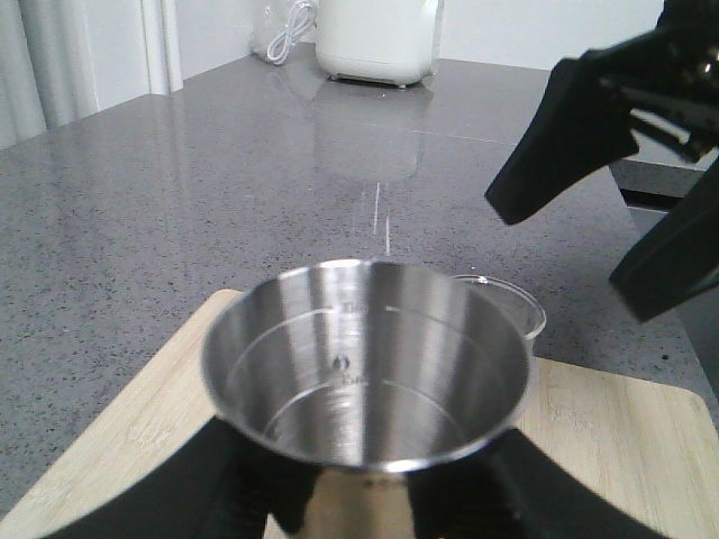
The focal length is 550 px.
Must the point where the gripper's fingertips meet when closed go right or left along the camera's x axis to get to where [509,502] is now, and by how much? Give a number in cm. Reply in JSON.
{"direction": "right", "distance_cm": 1.9}

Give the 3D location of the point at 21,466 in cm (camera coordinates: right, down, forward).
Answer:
(-14.7, 9.5, 24.3)

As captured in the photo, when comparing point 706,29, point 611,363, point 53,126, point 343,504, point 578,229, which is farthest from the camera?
point 53,126

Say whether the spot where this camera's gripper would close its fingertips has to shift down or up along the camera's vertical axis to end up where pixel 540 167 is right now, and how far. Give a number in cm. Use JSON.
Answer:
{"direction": "up", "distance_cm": 6.8}

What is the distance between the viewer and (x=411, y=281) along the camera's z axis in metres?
0.100

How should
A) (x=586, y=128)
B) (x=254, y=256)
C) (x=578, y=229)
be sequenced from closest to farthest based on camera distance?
(x=586, y=128), (x=254, y=256), (x=578, y=229)

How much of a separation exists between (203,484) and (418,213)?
1.484ft

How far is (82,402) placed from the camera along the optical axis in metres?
0.278

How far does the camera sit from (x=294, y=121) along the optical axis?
740mm

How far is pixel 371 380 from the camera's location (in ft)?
0.343

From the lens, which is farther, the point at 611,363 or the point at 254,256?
the point at 254,256

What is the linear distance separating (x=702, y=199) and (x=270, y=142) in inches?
21.43

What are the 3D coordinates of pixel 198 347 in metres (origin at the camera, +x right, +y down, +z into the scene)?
(-0.086, 0.053, 0.294)

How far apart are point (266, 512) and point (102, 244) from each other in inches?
14.49

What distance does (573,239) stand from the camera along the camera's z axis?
1.604 ft

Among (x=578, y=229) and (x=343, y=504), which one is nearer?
(x=343, y=504)

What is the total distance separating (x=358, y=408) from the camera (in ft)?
0.344

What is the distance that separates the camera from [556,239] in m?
0.486

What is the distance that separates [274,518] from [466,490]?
0.029m

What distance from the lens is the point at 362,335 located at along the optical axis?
0.340 feet

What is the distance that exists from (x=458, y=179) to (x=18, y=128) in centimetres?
47.4

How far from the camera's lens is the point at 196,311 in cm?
35.2

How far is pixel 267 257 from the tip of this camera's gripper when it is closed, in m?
0.312

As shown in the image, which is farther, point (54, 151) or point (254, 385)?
point (54, 151)

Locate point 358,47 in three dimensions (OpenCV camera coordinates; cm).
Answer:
(-0.2, -32.8, 91.6)

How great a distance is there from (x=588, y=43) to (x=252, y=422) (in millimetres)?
1278

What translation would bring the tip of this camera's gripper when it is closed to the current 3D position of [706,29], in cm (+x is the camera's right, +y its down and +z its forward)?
(12.2, -10.9, 8.0)
